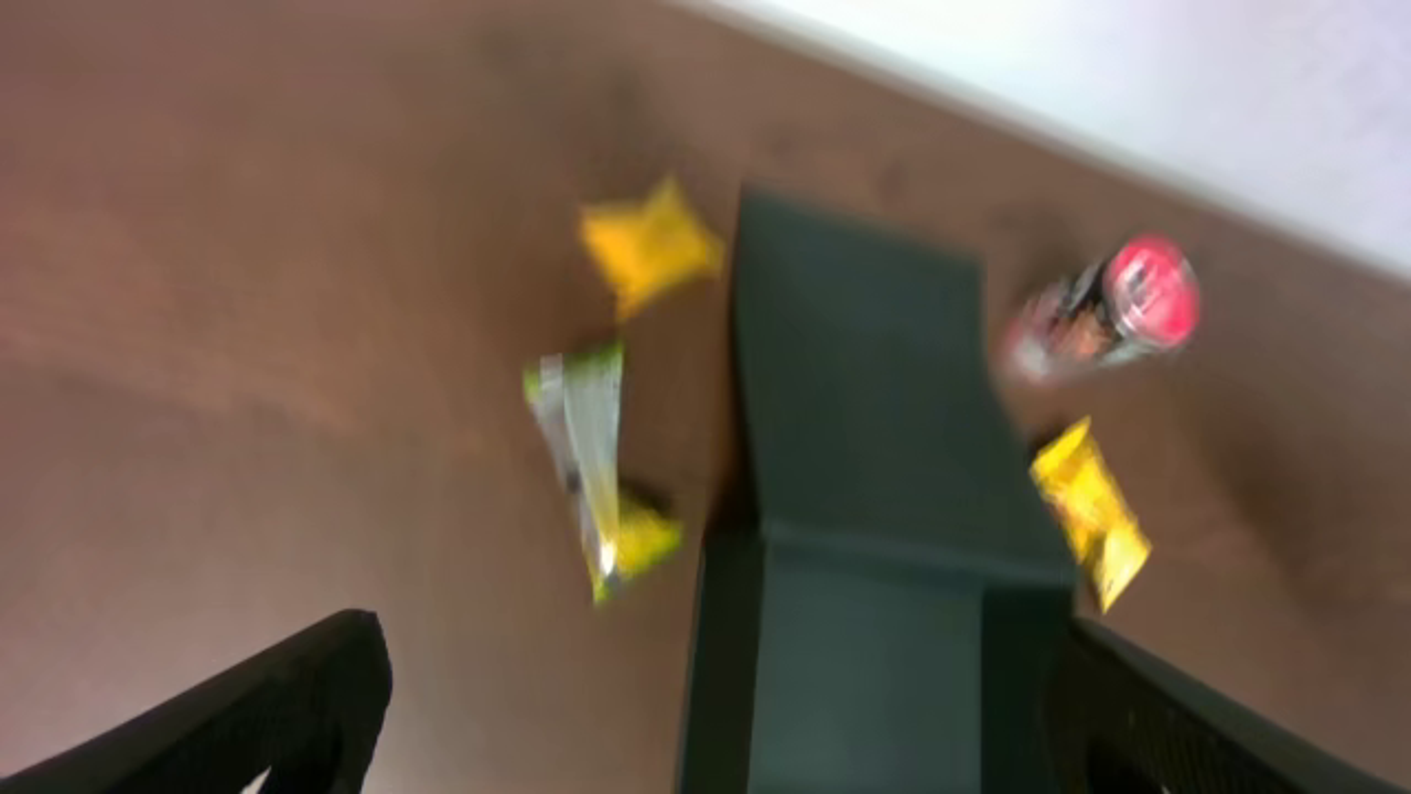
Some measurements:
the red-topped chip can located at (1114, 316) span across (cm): 6.6
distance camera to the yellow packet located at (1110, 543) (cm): 48.2
